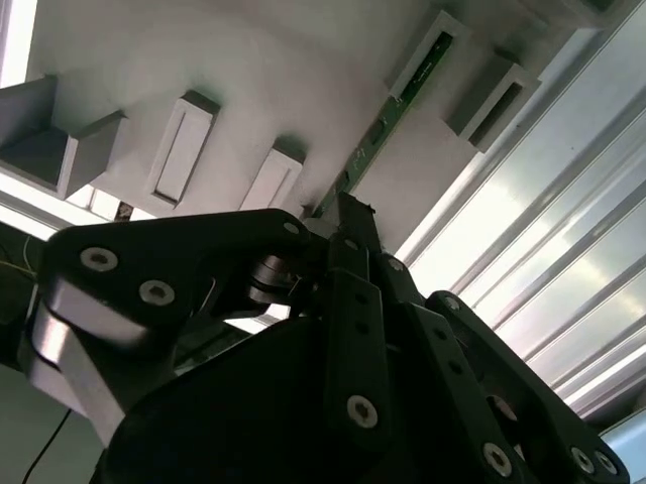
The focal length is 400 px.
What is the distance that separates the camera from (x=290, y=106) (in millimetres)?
190

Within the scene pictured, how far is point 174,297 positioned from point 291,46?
0.141 meters

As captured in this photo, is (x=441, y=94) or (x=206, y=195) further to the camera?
(x=206, y=195)

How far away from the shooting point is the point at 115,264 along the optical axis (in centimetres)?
7.5

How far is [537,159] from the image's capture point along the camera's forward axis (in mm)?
207

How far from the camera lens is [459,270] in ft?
0.805

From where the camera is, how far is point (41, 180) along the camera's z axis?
0.576 ft

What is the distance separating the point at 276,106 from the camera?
190mm

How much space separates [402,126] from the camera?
0.632 feet

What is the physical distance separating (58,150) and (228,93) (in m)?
0.088

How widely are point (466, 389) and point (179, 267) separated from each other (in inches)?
2.49

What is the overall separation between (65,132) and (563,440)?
238mm

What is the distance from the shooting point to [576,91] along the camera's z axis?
189mm

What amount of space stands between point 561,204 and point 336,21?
154mm

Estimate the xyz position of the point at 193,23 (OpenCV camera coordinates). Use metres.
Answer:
(-0.056, -0.094, 0.173)

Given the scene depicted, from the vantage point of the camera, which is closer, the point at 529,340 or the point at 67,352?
the point at 67,352

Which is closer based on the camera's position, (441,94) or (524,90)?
(524,90)

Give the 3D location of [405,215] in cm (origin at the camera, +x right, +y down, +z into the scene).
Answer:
(4.6, -1.3, 21.8)

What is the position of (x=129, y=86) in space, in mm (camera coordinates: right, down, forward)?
(-91, -73, 188)

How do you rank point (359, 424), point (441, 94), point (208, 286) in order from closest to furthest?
point (359, 424)
point (208, 286)
point (441, 94)

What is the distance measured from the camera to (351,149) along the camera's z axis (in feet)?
0.655

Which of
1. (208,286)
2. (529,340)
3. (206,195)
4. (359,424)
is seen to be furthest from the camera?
(529,340)

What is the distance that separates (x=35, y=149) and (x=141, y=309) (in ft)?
0.542
